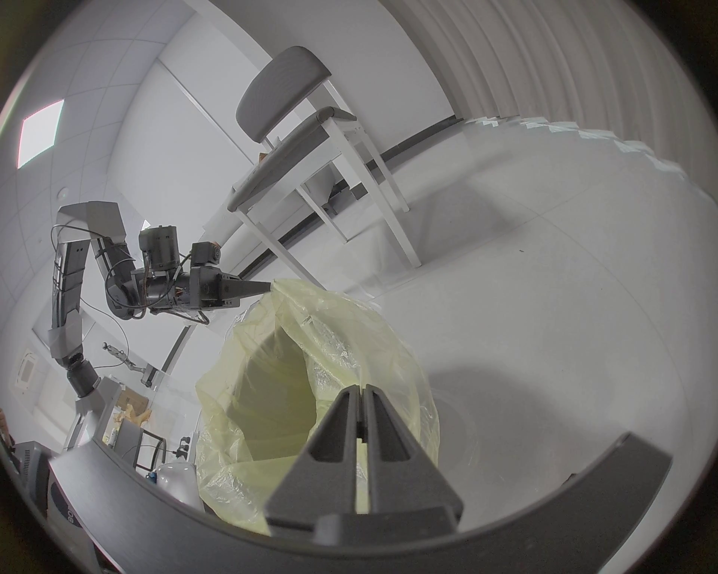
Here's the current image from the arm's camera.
For this image, is point (465, 420) less than 0.1 m away from the camera? Write 1 for yes and 0 for no.

0

I'd like to know which is nearer the camera: point (450, 256) or point (206, 147).

Point (450, 256)

Distance from point (465, 420) to point (450, 256)?

0.386 m

In three-dimensional space, how far apart are point (413, 231) and point (351, 275)?

0.277 m

Which one is deeper in the image, point (281, 151) or point (199, 261)?

Point (281, 151)

What distance separates point (351, 275) from the camera?

0.708 m

Camera distance of point (413, 231)?

0.659 m

